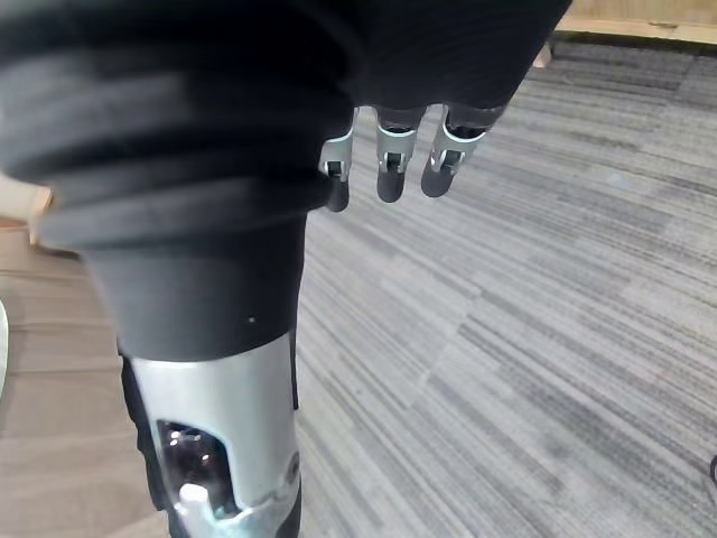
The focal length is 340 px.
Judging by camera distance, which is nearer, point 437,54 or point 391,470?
point 437,54

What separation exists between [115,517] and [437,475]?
2.326 feet

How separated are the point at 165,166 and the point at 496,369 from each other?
0.692 meters

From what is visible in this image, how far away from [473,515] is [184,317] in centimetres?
74.6

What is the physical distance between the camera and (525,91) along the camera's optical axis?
0.706 metres

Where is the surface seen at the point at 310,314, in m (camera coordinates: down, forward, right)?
(0.097, 1.003, -0.117)

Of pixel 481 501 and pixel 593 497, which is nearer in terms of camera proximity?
pixel 593 497

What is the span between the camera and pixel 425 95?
0.279 ft

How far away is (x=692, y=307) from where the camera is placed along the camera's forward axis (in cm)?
47.9

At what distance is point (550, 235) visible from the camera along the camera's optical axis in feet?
2.044

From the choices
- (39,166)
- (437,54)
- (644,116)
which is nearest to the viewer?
(39,166)

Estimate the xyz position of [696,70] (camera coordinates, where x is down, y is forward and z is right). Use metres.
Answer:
(-0.335, 0.520, 0.548)

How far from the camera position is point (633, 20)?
477 millimetres

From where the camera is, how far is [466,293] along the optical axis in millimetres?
707

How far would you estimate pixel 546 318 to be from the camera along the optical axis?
60.2 centimetres

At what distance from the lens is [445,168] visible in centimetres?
16.4

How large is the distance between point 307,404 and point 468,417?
45.2 cm

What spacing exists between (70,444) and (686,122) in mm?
1418

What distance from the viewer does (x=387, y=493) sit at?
0.731 meters

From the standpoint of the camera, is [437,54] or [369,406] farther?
[369,406]

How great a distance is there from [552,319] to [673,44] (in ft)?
1.635

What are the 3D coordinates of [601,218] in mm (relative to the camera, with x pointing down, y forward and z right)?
(-108, 576, 425)

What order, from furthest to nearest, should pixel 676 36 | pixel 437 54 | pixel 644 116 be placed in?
pixel 644 116
pixel 676 36
pixel 437 54
